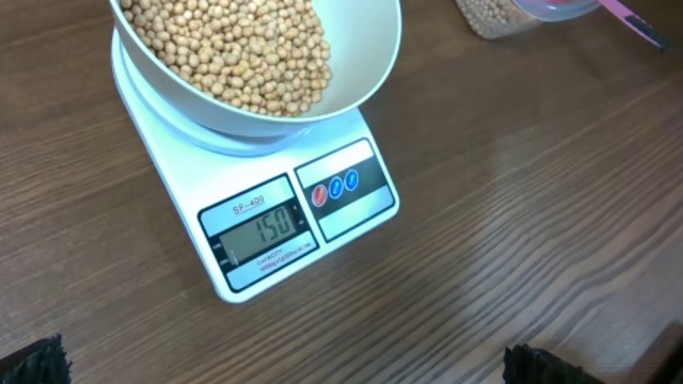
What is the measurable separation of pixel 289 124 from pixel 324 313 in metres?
0.146

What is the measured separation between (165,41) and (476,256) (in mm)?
285

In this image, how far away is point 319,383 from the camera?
305 mm

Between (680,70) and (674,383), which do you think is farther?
(680,70)

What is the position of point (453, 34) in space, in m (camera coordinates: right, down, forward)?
(0.104, -0.148, 0.457)

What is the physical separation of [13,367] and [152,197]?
225 mm

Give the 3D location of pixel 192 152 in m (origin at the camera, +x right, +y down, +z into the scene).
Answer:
(-0.091, -0.025, 0.283)

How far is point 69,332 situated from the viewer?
0.246 metres

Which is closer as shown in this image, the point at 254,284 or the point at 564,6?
the point at 254,284

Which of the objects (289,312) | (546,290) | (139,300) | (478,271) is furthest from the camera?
(546,290)

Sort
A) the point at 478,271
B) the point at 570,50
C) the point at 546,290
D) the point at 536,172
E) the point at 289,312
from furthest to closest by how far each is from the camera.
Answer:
the point at 570,50
the point at 536,172
the point at 546,290
the point at 478,271
the point at 289,312

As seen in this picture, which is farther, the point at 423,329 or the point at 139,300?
the point at 423,329

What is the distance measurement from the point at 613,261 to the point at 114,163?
45.1cm

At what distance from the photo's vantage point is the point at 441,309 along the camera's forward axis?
1.200 feet

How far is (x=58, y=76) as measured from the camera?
28.1 centimetres

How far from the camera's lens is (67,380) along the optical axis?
0.300 feet

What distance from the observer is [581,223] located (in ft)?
1.528

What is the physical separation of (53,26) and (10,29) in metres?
0.024

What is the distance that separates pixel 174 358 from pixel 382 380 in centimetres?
14.3

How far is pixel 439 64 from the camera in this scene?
437 millimetres

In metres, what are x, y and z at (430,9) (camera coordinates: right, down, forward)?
(0.082, -0.170, 0.452)

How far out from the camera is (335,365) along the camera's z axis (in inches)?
12.35

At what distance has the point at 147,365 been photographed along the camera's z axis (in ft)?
0.854
